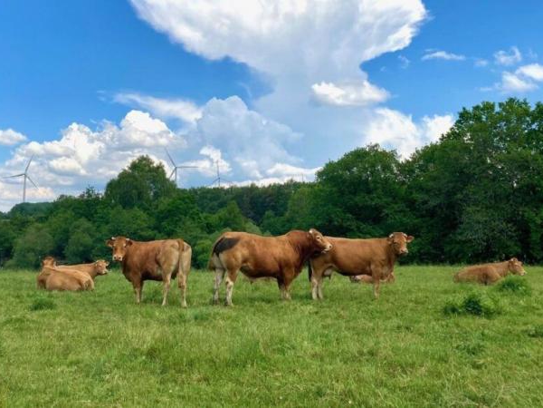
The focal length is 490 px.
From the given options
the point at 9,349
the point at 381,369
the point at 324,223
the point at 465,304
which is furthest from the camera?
the point at 324,223

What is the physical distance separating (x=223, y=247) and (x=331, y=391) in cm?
847

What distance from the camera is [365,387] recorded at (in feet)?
19.8

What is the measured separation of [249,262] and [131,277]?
3656 mm

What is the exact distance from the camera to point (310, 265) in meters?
15.6

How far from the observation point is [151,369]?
23.2 feet

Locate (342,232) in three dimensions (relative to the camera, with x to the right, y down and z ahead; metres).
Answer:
(8.89, 3.58, 61.64)

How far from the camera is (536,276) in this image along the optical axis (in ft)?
78.5

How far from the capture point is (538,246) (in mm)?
45011

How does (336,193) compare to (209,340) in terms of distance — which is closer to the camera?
(209,340)

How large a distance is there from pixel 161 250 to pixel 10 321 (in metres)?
4.48

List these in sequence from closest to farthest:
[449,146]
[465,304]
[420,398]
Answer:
[420,398], [465,304], [449,146]

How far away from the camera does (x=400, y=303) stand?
43.7 feet

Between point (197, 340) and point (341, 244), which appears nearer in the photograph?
point (197, 340)

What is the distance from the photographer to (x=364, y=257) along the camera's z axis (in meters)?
15.6

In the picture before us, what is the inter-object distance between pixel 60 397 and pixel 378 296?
10.4 metres

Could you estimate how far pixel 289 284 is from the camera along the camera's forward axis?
583 inches

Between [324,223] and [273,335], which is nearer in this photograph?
[273,335]

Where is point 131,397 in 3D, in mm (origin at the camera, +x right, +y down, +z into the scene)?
(-1688, 2334, 5932)

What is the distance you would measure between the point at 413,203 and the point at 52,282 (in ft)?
162

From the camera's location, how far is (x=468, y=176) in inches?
1951

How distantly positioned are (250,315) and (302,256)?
4305 mm

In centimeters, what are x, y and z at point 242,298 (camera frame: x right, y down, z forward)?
(-89, 285, 1483)
